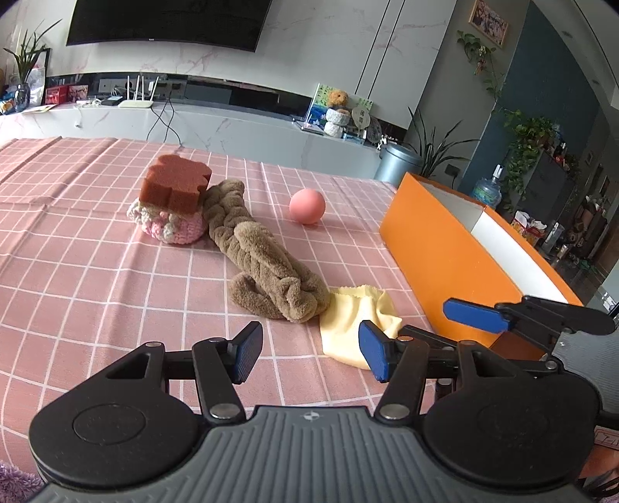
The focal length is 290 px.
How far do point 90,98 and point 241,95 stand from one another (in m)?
0.984

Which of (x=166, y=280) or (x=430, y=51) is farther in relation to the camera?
(x=430, y=51)

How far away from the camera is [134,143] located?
512 millimetres

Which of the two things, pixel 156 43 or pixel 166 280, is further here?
pixel 156 43

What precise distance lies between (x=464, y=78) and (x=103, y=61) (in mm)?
2440

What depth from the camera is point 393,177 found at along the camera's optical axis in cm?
153.7

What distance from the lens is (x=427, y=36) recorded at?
138.7cm

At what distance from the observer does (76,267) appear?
0.226 m

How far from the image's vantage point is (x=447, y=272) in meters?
0.312

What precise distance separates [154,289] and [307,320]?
5.98 inches

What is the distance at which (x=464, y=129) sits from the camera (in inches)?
74.45

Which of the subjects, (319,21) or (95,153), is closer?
(95,153)

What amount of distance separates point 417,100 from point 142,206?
1.976 meters

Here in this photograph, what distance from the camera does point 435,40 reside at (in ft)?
4.617

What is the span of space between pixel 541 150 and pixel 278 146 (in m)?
2.218

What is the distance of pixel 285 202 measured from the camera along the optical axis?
1.521ft

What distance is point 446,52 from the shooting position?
4.881ft

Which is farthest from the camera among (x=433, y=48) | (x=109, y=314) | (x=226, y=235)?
(x=433, y=48)

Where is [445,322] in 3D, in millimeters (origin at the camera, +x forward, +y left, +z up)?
(300, -155, -75)

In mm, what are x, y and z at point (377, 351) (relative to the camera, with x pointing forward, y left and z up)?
(103, -25, -35)

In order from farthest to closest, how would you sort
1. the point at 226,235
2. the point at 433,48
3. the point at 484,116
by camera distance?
the point at 484,116
the point at 433,48
the point at 226,235

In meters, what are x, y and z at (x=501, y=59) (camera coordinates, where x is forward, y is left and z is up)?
(1.508, -1.533, 1.583)

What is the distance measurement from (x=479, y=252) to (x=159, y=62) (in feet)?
5.904
